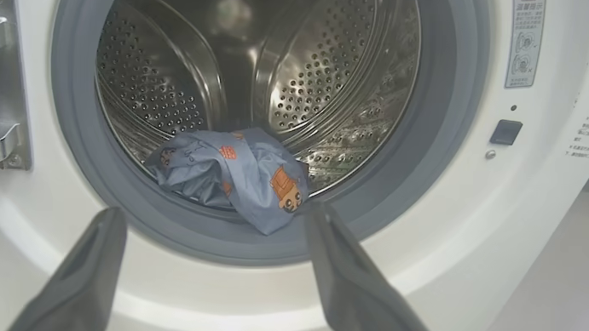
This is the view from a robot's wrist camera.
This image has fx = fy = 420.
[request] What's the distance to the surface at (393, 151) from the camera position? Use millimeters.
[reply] 415 millimetres
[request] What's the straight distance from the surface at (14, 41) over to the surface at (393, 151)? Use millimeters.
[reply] 330 millimetres
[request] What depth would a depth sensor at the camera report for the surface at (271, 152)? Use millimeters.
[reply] 430 millimetres
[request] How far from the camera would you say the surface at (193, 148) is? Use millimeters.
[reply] 399 millimetres
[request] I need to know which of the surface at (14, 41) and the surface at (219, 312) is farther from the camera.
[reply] The surface at (219, 312)
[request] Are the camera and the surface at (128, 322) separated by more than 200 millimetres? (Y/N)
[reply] Y
